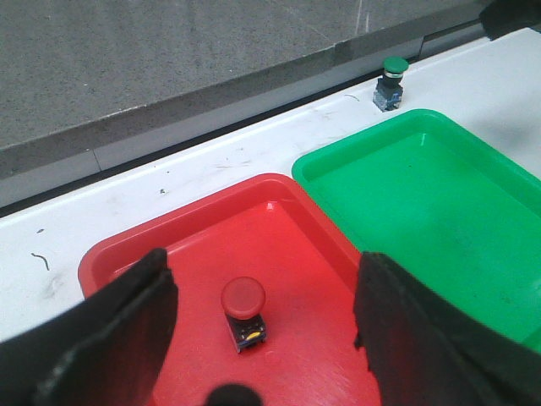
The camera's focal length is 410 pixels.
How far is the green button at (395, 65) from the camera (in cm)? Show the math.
True size ≈ 3.7 cm
Opposite edges: (384, 65), (408, 65)
Size in pixels = 408 − 384 = 24 px
Distance from the camera = focal length × true size / size in pixels = 410 × 3.7 / 24 = 63.2 cm
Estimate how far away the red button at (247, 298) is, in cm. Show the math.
True size ≈ 3.7 cm
Opposite edges: (221, 298), (265, 298)
Size in pixels = 265 − 221 = 44 px
Distance from the camera = focal length × true size / size in pixels = 410 × 3.7 / 44 = 34.5 cm
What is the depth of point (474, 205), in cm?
52.8
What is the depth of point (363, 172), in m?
0.568
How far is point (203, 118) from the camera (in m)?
0.593
